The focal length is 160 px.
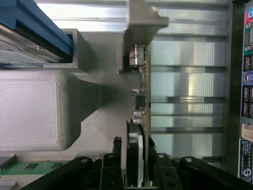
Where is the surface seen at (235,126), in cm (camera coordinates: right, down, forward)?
(13.2, 3.6, 18.6)

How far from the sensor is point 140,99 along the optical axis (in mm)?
125

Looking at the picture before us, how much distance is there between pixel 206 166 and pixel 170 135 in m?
0.11

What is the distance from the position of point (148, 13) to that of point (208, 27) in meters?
0.16

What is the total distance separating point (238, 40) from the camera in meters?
0.18

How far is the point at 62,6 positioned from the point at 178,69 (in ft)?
0.54

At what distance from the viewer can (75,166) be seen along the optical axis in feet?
0.30

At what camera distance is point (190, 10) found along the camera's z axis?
19.4 centimetres

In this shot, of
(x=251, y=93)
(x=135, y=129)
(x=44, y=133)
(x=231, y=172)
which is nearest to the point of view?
(x=44, y=133)

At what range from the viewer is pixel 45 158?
0.19 metres

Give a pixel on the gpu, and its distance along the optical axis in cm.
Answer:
[146,90], 11.9 cm

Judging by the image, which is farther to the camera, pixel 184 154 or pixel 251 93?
pixel 184 154

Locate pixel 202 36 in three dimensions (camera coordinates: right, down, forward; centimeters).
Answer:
(9.8, -7.7, 19.6)

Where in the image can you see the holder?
(31, 111)

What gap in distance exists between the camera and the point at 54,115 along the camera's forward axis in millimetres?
52

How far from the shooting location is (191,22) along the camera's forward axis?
0.20m

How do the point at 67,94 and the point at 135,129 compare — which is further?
the point at 135,129

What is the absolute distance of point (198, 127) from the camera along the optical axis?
0.20m

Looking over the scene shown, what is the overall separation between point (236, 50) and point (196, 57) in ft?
0.14
